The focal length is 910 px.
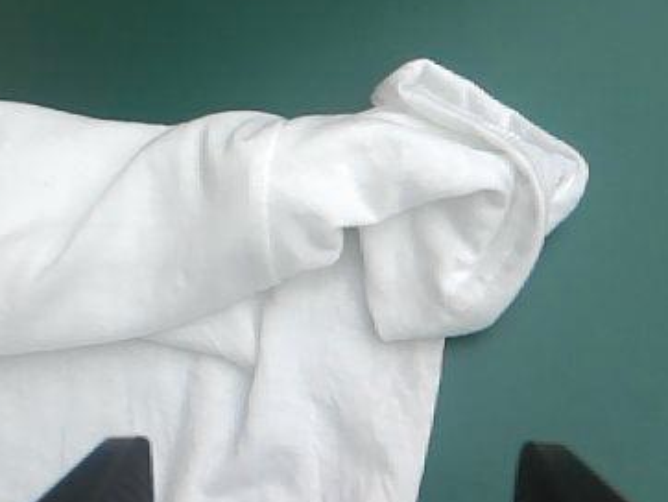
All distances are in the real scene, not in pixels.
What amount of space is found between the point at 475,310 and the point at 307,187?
78 millimetres

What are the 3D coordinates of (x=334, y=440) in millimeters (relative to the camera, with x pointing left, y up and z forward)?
(0, -71, 340)

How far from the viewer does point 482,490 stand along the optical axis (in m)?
0.34

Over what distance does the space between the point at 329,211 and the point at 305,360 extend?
0.06 meters

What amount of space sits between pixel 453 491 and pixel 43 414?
158 mm

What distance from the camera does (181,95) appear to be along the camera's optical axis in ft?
1.23

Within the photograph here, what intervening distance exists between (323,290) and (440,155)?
70mm

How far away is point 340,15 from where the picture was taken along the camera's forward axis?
0.38 meters

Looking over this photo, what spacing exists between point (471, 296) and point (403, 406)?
0.161 feet

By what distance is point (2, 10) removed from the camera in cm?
38.8

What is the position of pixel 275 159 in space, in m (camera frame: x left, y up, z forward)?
(0.021, 0.033, 0.327)

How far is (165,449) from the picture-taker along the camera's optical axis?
34.6 centimetres

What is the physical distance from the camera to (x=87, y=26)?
384 millimetres

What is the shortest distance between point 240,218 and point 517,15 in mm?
147

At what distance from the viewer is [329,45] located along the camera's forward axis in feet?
1.24

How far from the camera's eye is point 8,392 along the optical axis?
35.0 centimetres

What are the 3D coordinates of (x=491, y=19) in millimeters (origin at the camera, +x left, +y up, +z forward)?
(-65, 96, 380)

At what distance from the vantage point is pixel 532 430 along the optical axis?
0.34m
